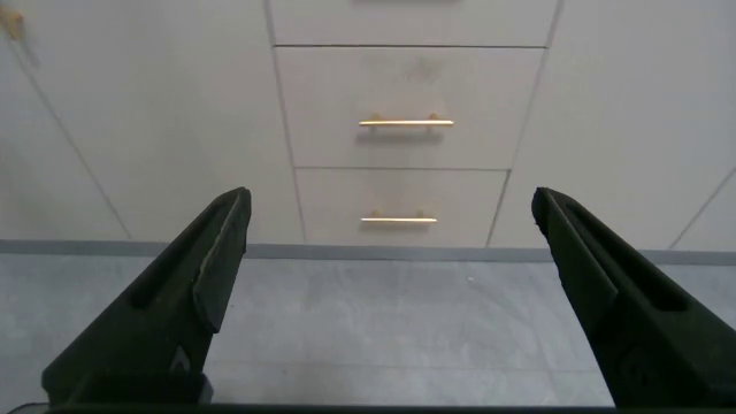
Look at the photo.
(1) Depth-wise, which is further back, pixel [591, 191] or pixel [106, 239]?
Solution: pixel [106, 239]
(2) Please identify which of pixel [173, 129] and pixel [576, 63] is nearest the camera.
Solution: pixel [576, 63]
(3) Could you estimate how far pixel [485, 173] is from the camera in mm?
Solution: 709
